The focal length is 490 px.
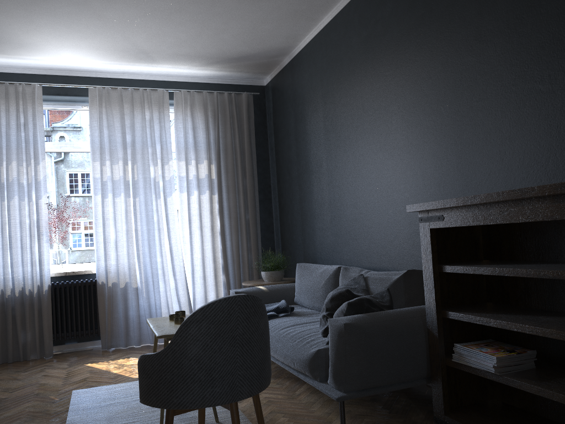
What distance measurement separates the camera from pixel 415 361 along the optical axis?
2596 millimetres

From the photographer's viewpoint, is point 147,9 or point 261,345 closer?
point 261,345

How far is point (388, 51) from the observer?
354cm

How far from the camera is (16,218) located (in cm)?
489

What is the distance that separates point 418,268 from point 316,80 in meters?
2.23

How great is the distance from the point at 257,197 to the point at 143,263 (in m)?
1.51

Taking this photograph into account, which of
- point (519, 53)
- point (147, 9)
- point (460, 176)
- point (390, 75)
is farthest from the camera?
point (147, 9)

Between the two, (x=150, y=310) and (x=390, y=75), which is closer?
(x=390, y=75)

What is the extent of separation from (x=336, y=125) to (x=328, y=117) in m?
0.19

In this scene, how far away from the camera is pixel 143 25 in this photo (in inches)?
171

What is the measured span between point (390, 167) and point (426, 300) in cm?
130

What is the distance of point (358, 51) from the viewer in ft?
12.9

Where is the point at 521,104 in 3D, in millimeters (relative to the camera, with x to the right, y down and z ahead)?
(1203, -579, 2460)

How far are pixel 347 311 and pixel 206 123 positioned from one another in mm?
3537

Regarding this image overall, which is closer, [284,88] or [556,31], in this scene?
[556,31]

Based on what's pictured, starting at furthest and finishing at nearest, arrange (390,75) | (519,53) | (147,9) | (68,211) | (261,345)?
(68,211), (147,9), (390,75), (519,53), (261,345)

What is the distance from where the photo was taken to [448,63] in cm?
295

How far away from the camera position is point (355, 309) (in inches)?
107

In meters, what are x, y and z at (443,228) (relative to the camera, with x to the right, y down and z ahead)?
(0.86, 0.05, 2.61)

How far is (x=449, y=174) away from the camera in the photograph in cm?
299

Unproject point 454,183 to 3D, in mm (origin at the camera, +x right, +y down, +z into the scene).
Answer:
(1036, -222, 2950)

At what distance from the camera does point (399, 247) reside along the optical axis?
3.53 meters

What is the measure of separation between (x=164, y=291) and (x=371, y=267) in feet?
8.06
